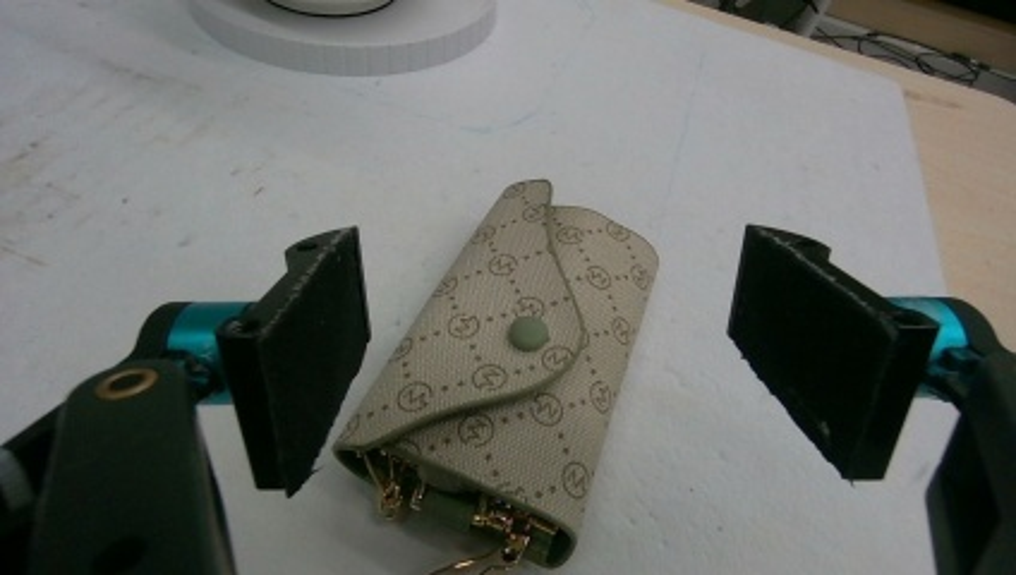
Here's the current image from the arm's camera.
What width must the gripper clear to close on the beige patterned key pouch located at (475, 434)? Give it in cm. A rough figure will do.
Looks like 6 cm.
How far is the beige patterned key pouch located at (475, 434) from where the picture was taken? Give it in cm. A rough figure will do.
The beige patterned key pouch located at (475, 434) sits about 12 cm away.
